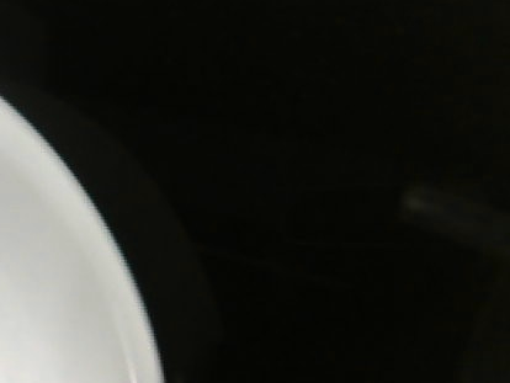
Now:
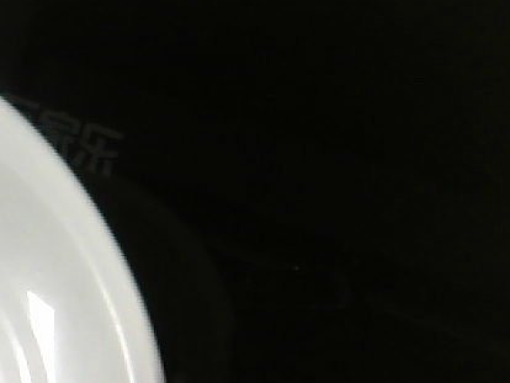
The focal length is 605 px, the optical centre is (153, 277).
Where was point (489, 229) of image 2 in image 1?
out of view
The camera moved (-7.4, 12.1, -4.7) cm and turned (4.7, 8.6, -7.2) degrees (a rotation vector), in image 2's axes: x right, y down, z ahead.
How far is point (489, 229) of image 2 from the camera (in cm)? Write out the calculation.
Match in image 1: out of view, so can't triangulate
Estimated depth ≈ 17.1 cm
